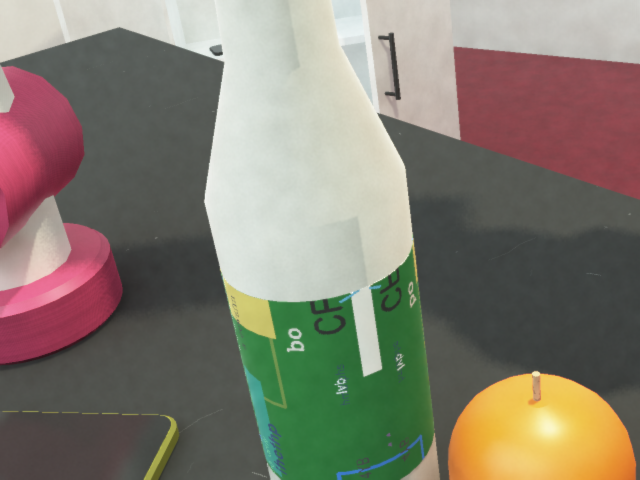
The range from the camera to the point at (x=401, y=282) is 25.3 cm.
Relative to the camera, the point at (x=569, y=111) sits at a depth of 282.1 cm.
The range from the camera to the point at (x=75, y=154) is 46.2 cm.
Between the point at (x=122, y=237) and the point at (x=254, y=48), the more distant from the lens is the point at (x=122, y=237).
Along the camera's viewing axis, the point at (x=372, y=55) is 173.4 cm out.
